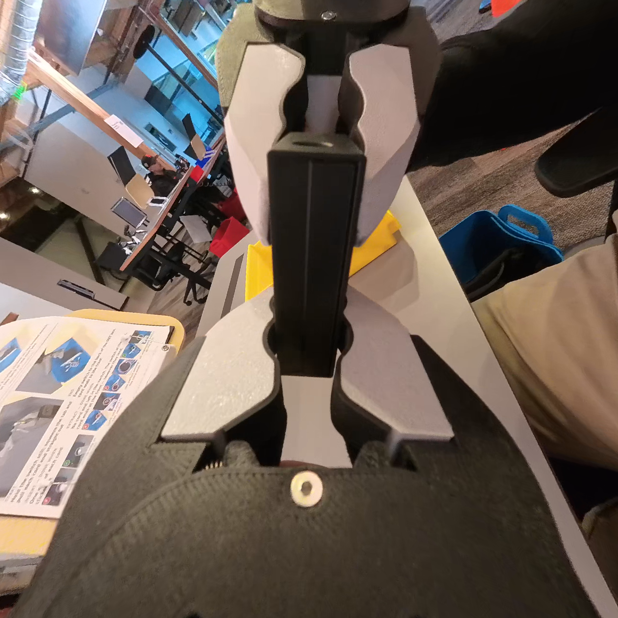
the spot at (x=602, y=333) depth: 23.4 cm
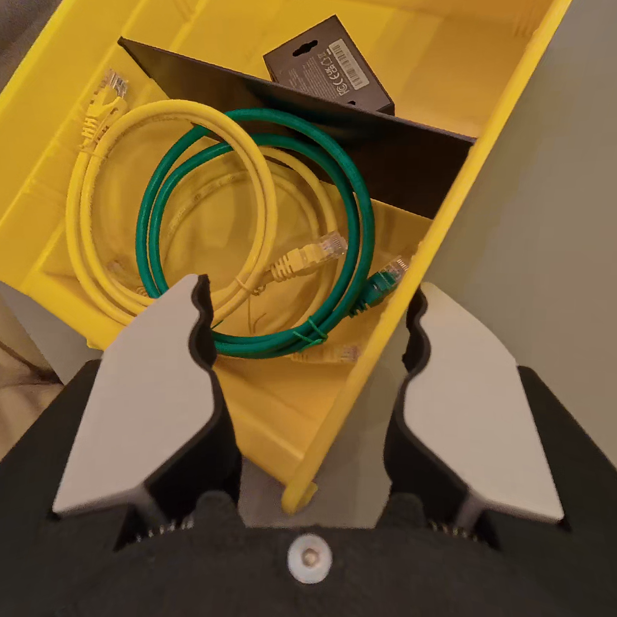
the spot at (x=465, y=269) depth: 19.9 cm
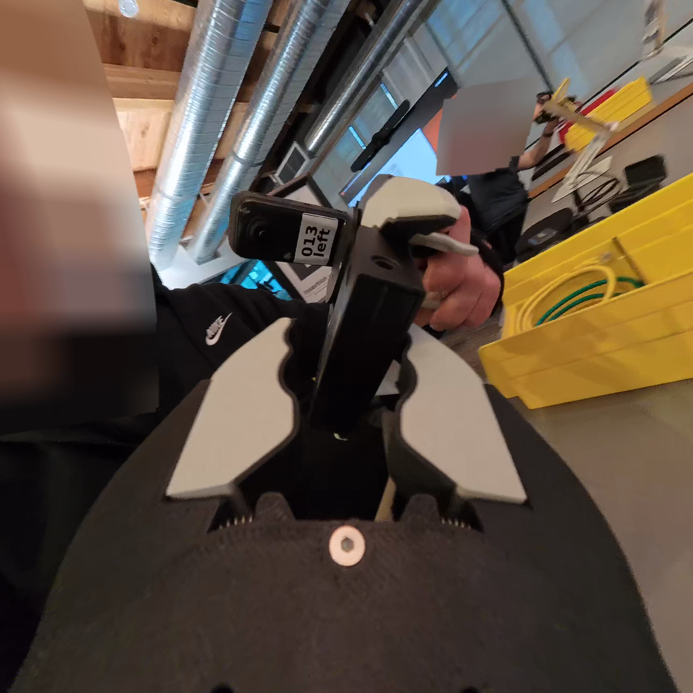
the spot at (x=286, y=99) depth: 303.6 cm
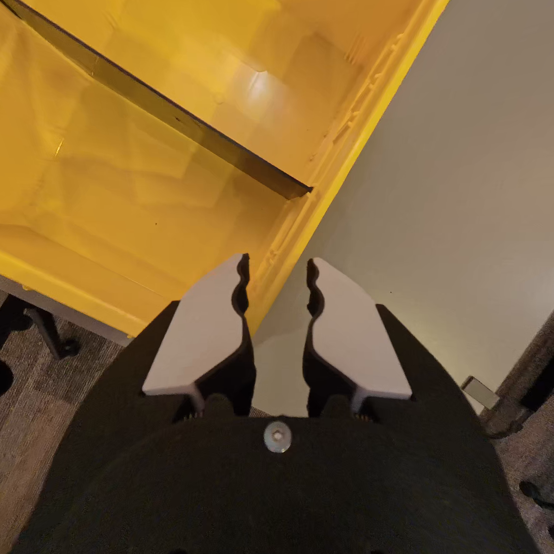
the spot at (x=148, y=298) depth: 19.3 cm
